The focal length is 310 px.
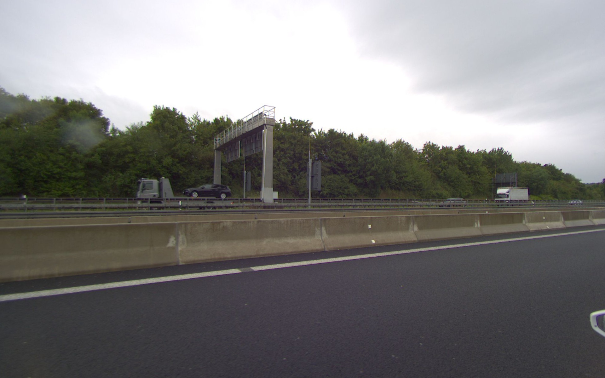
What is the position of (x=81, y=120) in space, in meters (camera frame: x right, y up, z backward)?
(-25.46, 7.72, -35.30)

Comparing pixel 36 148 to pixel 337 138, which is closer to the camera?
pixel 36 148

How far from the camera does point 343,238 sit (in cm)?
835

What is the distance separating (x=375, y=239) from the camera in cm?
884

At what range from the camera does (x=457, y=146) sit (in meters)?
78.5

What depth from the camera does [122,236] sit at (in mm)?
5818

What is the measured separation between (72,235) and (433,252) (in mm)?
7679

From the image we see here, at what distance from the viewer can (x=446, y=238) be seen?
10.1 m

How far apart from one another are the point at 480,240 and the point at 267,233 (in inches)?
272

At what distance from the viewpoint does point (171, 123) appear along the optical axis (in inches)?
1674

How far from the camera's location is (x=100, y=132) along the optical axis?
120 feet

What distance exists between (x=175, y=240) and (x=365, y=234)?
505 centimetres

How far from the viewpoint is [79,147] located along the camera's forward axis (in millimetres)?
33830

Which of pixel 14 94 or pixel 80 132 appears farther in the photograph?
pixel 14 94

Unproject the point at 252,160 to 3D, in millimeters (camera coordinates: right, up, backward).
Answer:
(-8205, 4597, -48849)

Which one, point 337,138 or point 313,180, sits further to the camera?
point 337,138

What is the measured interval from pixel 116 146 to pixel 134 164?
9.23 feet

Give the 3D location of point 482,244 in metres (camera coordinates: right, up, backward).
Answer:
(5.16, -1.50, -9.02)

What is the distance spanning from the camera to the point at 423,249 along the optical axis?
8.12m

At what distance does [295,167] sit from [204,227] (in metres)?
45.2

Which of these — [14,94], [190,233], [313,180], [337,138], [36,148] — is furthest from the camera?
[337,138]

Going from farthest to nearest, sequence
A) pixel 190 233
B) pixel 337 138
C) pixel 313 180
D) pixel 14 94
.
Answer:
pixel 337 138 → pixel 14 94 → pixel 313 180 → pixel 190 233

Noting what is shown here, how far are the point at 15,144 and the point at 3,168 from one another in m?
2.59
